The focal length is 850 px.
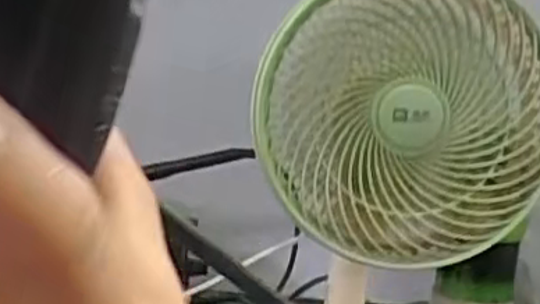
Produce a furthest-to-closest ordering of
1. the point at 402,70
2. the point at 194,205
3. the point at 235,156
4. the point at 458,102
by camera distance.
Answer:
1. the point at 194,205
2. the point at 235,156
3. the point at 402,70
4. the point at 458,102

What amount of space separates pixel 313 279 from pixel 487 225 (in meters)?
0.199

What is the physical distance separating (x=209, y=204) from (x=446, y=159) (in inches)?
12.80

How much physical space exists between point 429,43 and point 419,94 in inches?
3.20

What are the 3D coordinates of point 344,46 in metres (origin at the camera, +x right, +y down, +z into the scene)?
(0.056, -0.079, 0.647)

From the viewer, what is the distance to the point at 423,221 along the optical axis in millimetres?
647

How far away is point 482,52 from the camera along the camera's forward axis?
2.094 ft

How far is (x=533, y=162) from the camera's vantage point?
2.103 ft

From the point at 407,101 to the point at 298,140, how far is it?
0.304ft

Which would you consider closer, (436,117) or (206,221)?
(436,117)

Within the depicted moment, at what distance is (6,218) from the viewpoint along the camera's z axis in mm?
104

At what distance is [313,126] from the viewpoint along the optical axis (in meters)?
0.652

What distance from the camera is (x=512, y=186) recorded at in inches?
25.28

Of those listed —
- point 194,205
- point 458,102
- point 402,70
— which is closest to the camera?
point 458,102

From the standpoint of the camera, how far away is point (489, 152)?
641 mm

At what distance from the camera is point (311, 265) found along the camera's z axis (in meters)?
0.778

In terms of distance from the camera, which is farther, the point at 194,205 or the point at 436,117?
the point at 194,205

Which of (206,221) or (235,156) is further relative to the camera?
(206,221)

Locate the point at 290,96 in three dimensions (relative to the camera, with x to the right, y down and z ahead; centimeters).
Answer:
(1.5, -4.3, 66.2)

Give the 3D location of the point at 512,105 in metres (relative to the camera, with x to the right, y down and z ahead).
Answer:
(0.180, -0.034, 0.645)

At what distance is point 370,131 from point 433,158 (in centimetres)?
5.0

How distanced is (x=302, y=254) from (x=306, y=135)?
14.3 cm

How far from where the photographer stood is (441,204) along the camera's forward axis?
2.108ft
